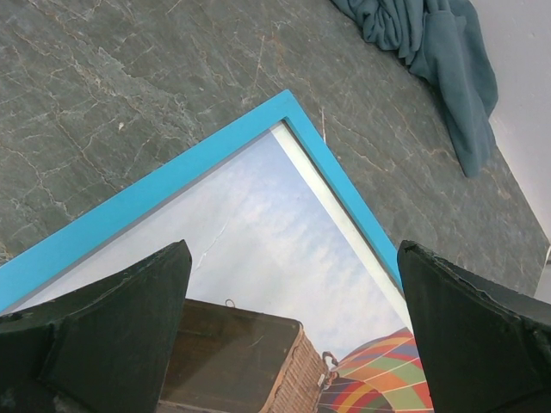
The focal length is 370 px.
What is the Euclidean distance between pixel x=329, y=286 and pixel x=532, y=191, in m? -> Approximately 0.460 m.
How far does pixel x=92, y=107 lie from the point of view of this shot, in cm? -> Approximately 26.4 cm.
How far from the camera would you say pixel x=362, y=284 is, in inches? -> Approximately 13.5 in.
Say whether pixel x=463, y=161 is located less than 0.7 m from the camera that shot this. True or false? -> True.
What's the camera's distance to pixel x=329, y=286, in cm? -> Approximately 32.4 cm.
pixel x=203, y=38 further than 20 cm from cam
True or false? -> True.
